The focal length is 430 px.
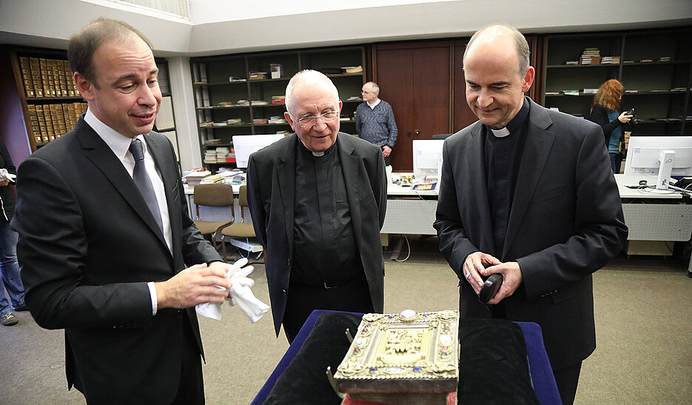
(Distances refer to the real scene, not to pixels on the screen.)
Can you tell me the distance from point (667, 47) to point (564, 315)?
22.5 ft

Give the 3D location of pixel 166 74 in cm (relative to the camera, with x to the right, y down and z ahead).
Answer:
(-301, -215, 727)

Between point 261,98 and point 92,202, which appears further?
point 261,98

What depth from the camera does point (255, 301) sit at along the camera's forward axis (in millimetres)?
1163

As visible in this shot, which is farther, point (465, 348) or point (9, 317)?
point (9, 317)

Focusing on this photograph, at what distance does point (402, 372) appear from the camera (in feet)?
3.08

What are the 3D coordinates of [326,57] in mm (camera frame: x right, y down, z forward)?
(-338, -2453, 7309)

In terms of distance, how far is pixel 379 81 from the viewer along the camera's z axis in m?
6.88

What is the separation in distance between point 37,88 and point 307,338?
5.30m

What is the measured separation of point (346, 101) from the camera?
6.91m

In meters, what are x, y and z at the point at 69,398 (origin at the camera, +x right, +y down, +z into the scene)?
(-1.63, 1.16, 2.54)

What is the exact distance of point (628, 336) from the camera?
2957mm

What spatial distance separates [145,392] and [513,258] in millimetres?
1192

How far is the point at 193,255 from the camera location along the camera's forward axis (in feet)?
4.88

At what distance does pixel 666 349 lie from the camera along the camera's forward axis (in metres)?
2.78

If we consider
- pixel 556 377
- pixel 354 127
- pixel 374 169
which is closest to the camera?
pixel 556 377

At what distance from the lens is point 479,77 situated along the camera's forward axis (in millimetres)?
1340

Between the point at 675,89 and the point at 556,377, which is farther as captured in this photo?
the point at 675,89

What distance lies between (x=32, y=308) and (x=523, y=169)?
4.67 ft

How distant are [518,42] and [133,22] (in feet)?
17.2

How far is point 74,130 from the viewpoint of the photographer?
3.83ft

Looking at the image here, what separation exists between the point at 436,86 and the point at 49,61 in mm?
5176

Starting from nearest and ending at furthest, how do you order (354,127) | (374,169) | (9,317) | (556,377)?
(556,377)
(374,169)
(9,317)
(354,127)
